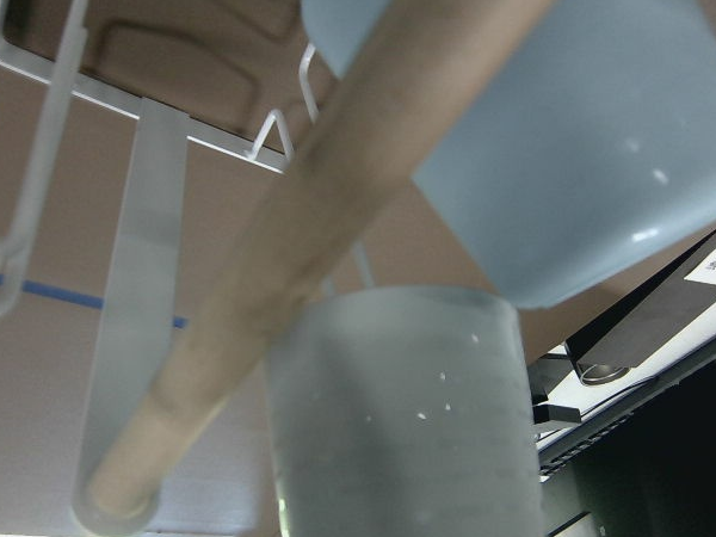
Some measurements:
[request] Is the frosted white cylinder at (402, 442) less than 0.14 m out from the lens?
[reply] Yes
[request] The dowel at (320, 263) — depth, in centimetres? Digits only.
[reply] 7.3
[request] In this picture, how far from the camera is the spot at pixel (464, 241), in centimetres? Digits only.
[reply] 11.8
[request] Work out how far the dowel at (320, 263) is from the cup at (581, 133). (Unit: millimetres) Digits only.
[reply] 50
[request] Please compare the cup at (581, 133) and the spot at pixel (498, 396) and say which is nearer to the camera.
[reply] cup at (581, 133)
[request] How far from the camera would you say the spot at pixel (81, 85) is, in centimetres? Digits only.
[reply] 22.1
